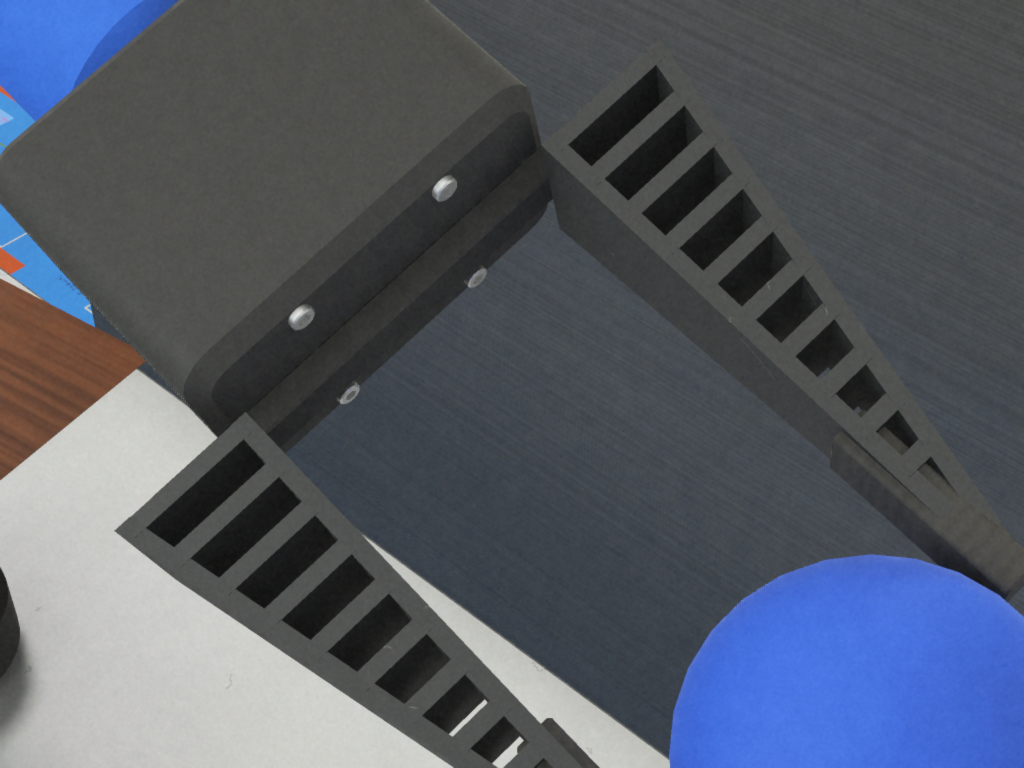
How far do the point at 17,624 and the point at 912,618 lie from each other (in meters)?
0.568

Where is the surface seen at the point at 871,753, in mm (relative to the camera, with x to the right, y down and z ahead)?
(52, 53, 246)

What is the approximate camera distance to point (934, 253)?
80.3cm

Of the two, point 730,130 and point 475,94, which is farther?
point 730,130

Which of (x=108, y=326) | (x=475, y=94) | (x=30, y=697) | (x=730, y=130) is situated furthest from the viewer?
(x=108, y=326)

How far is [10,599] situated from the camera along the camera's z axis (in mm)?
737

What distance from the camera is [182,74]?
30.9cm

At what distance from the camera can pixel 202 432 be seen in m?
0.847

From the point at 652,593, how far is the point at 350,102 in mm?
849

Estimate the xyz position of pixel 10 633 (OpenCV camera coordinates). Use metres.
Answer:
(-0.215, 0.107, 0.734)

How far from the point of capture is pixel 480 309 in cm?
108.9

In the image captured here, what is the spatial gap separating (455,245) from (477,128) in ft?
0.079

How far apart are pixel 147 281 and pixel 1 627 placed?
47.0cm

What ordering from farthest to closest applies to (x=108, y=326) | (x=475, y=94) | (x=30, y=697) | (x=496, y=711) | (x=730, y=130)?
(x=108, y=326)
(x=730, y=130)
(x=30, y=697)
(x=475, y=94)
(x=496, y=711)

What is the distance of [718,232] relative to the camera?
30.7 cm

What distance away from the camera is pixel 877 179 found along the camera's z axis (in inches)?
31.64

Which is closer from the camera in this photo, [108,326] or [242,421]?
[242,421]

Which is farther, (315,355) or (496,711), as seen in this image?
(315,355)

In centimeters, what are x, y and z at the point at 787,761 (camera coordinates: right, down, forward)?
(4.0, 5.5, 25.0)

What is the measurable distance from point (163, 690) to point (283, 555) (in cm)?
47.0

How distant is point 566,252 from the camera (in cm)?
99.7

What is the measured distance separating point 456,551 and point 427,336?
203 millimetres

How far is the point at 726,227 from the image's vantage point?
12.12 inches
